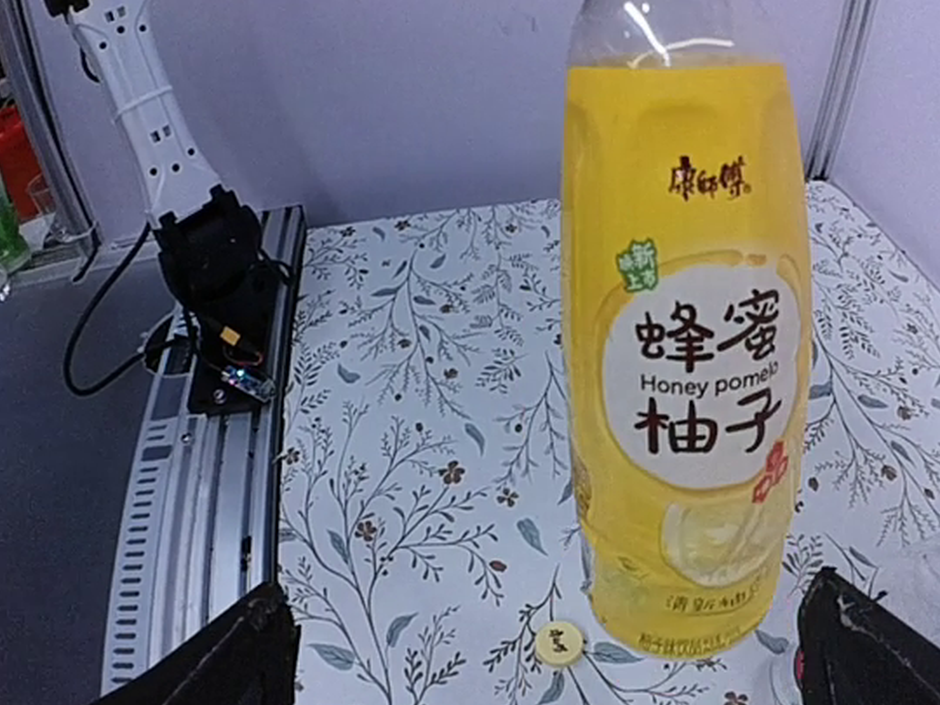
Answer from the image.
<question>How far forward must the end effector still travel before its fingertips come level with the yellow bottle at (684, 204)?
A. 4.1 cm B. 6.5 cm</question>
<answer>A. 4.1 cm</answer>
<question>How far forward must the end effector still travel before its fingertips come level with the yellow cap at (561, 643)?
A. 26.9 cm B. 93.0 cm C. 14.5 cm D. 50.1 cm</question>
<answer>C. 14.5 cm</answer>
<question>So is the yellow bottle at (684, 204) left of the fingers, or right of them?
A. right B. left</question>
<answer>A. right</answer>
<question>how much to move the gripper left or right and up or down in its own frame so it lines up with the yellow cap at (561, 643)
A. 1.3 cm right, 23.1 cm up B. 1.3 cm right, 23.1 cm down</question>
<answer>B. 1.3 cm right, 23.1 cm down</answer>
